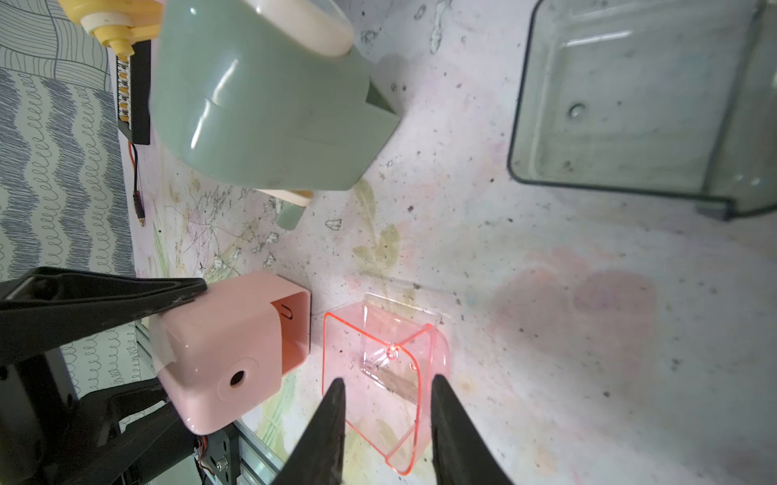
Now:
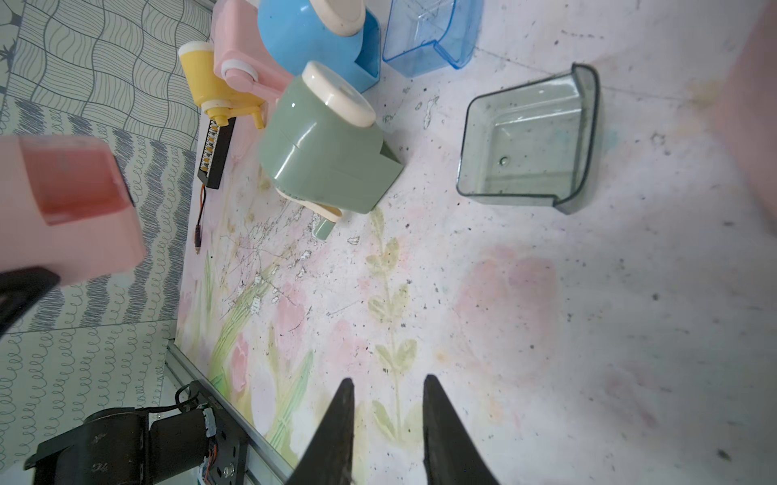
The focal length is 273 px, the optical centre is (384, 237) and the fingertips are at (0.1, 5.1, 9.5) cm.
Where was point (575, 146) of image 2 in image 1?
[729, 84]
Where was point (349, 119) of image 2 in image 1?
[308, 42]
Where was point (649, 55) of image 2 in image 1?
out of view
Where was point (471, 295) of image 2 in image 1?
[511, 315]
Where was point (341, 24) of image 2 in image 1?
out of view
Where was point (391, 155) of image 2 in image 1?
[382, 101]
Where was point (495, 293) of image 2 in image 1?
[551, 316]
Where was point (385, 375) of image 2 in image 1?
[390, 394]
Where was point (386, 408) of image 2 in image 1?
[394, 429]
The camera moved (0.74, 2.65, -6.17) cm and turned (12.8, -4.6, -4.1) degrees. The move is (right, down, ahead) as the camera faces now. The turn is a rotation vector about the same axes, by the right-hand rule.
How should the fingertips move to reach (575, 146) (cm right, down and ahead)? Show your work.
In image 1: (729, 84)
Lens distortion: small
Corrected for the turn = (729, 84) rotated by (-12.8, 4.6, 4.1) degrees = (765, 170)
Shift in x = 765 - 575 = 190 px
Pixels from centre = 765 - 384 = 381 px
Depth = (focal length * move right - pixels from centre * move ahead) / shift = (273 * 0.74 - 381 * (-6.17)) / 190 = (202.02 - (-2350.77)) / 190 = 2552.79 / 190 = 13.4 cm
Right of the camera ≈ 9.4 cm
Down from the camera ≈ -4.2 cm
Offset = (right, down, depth) - fingertips = (9.4, -4.2, 13.4) - (0.1, 5.1, 9.5) = (9.3, -9.3, 3.9) cm
Between the fingers? no
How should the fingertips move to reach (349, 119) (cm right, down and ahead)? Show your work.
In image 1: (308, 42)
Lens distortion: small
Corrected for the turn = (308, 42) rotated by (-12.8, 4.6, 4.1) degrees = (349, 121)
Shift in y = 121 - 119 = 2 px, too small to triangulate
Estimated depth ≈ 15.6 cm
Right of the camera ≈ -2.0 cm
Down from the camera ≈ -6.3 cm
Offset = (right, down, depth) - fingertips = (-2.0, -6.3, 15.6) - (0.1, 5.1, 9.5) = (-2.1, -11.4, 6.1) cm
Between the fingers? no
